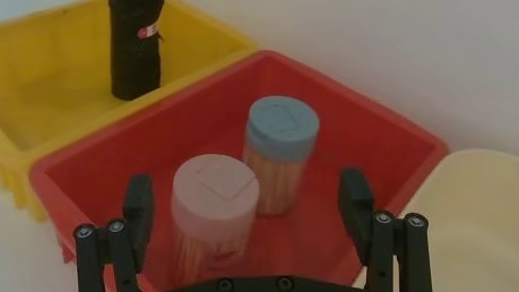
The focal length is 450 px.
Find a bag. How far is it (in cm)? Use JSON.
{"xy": [132, 10], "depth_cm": 38.1}
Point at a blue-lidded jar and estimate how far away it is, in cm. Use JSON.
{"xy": [280, 135], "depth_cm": 29.8}
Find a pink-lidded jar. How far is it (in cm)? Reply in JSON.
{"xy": [215, 203], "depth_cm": 24.5}
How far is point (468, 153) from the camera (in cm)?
31.4
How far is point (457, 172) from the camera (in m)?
0.320
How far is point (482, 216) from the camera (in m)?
0.337
